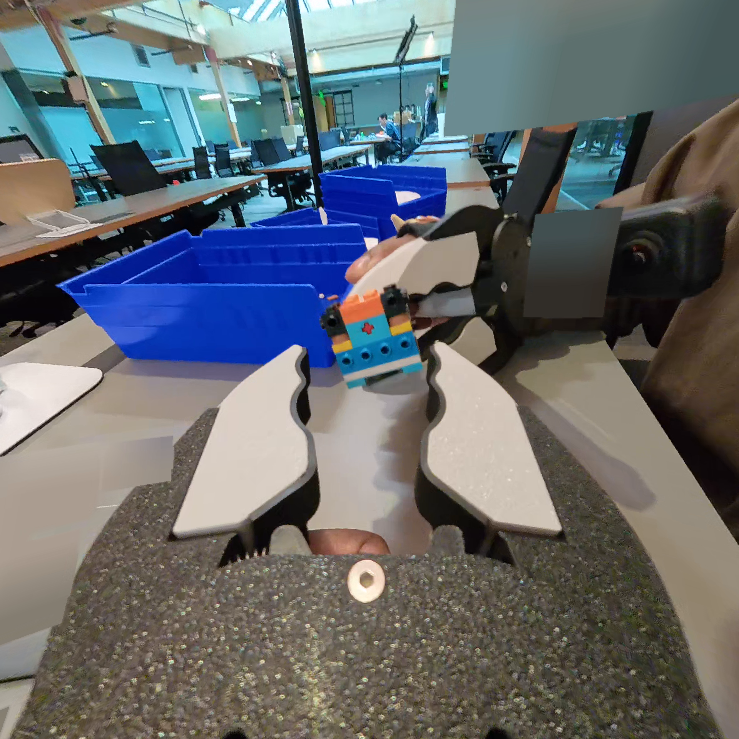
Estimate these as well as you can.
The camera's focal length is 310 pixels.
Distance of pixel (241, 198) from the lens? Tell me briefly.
About 271.6 cm from the camera.
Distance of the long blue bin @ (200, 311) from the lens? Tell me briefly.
About 31.5 cm from the camera.
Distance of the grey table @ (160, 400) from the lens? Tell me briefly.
About 32.4 cm from the camera.
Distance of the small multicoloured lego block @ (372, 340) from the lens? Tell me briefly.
About 12.0 cm from the camera.
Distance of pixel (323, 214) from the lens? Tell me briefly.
About 58.0 cm from the camera.
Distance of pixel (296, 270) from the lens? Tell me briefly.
About 48.3 cm from the camera.
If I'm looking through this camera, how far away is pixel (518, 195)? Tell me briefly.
I'd estimate 100.2 cm.
